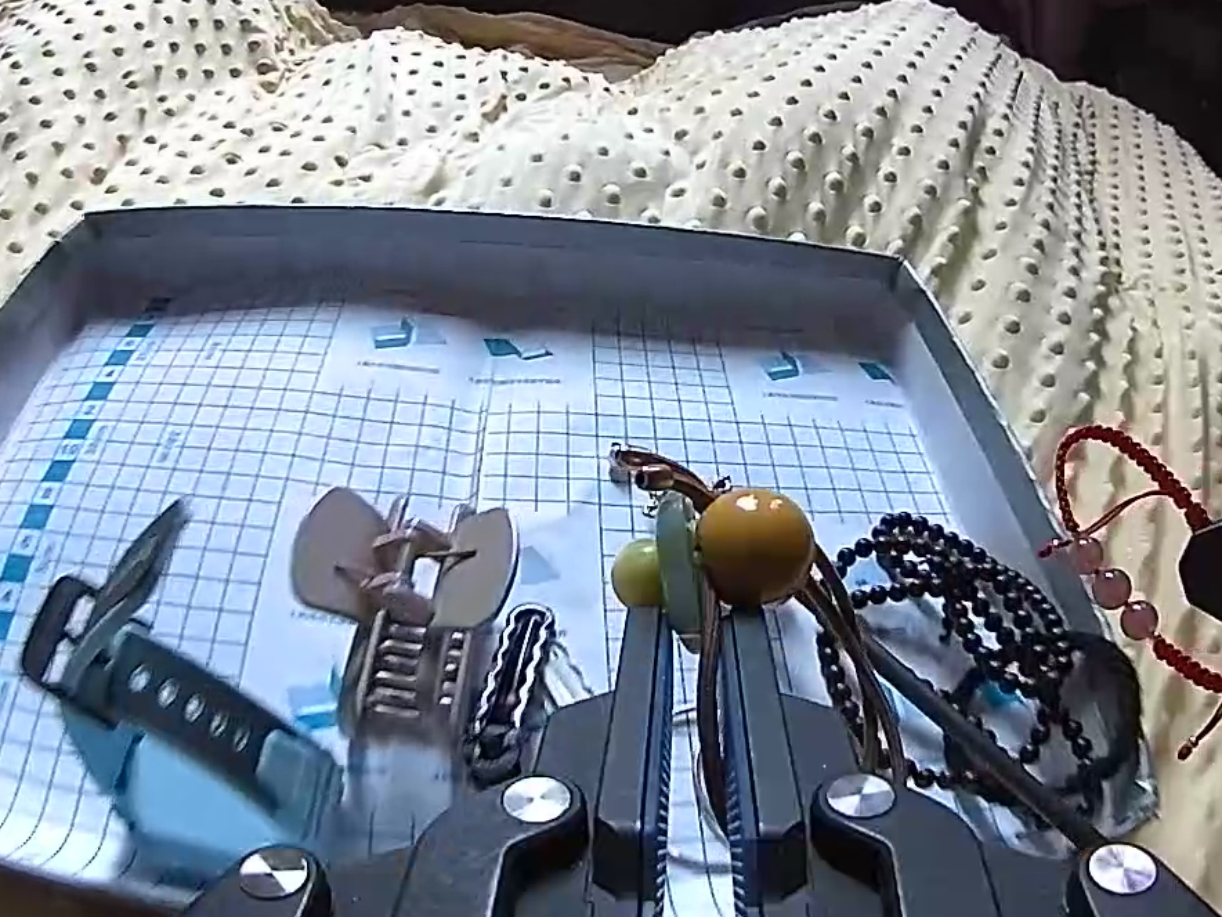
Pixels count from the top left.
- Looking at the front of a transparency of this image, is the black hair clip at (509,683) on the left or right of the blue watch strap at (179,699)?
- Right.
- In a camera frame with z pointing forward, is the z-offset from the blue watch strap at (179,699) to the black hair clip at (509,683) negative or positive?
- Positive.
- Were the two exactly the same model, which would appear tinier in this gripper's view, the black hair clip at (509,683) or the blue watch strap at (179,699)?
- The black hair clip.
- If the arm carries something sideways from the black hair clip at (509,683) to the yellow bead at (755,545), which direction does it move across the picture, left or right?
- Right.
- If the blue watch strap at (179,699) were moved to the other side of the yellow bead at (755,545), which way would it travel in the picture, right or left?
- Right.
